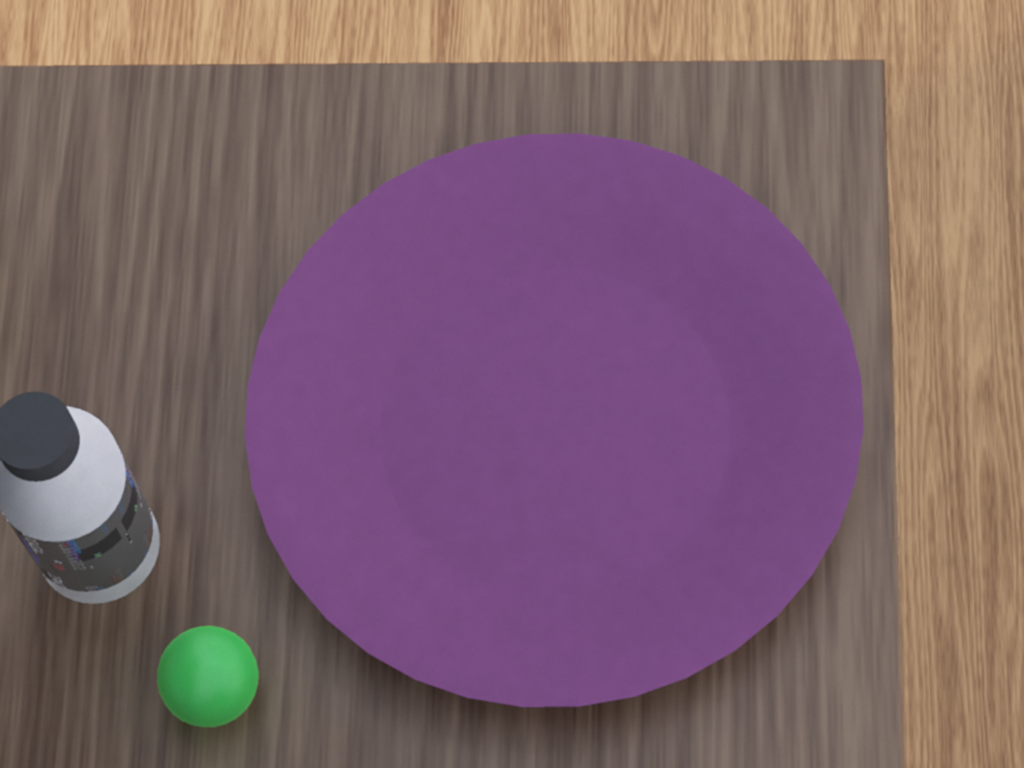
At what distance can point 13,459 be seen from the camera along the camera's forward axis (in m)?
1.024

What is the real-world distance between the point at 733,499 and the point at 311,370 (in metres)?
0.177

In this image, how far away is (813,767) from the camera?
1.090m

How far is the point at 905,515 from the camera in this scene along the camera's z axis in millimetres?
2078

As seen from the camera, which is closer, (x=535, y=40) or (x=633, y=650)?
(x=633, y=650)

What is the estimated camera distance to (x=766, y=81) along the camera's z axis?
120.4cm

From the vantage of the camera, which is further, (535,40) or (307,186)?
(535,40)

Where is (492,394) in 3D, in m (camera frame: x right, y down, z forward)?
(-0.008, 0.004, 1.153)

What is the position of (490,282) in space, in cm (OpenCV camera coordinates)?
(-0.9, -4.2, 117.2)

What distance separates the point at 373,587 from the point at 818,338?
0.663ft

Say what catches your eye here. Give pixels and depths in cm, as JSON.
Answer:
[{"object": "ball", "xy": [207, 676], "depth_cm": 107.9}]

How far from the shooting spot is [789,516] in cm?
111.2

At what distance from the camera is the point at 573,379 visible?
1153 mm

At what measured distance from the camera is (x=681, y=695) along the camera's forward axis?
110.4cm

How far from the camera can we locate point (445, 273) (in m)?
1.171

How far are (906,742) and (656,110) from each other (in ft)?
3.005

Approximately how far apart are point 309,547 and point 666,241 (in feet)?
0.637

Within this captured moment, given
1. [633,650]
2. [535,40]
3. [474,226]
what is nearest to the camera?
[633,650]
